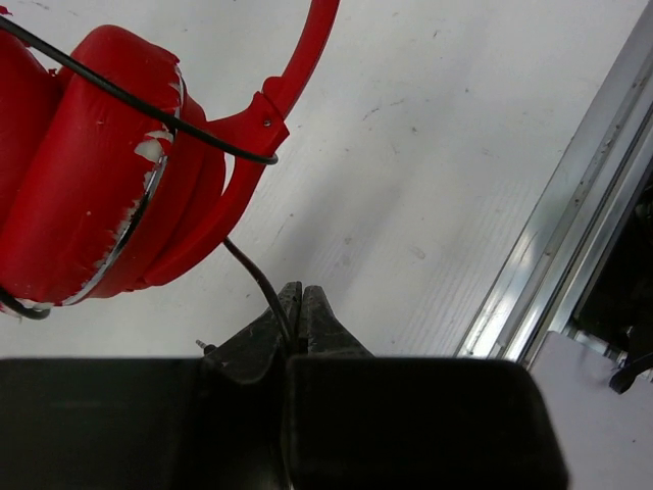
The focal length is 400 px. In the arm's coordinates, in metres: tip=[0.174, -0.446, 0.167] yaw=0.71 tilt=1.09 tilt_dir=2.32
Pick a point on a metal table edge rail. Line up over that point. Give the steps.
Metal table edge rail: at (602, 150)
Spot straight below the gripper: (328, 313)
Gap right in the picture: about 0.209 m
Gap up in the picture: about 0.120 m
Picture right, in the arm's axes = (cos(yaw), sin(yaw)) = (cos(0.71), sin(0.71)) = (0.758, 0.652)
Picture up, in the arm's axes = (-sin(yaw), cos(yaw)) = (-0.652, 0.758)
Move = gap right * picture right + gap up * picture up = 0.209 * (0.758, 0.652) + 0.120 * (-0.652, 0.758) = (0.080, 0.227) m
New position = tip + move = (0.174, -0.446) + (0.080, 0.227) = (0.254, -0.219) m
Length of the move = sqrt(0.080^2 + 0.227^2) = 0.241 m
Lined up before moving (within 0.02 m)? 0.241 >= 0.02, so no
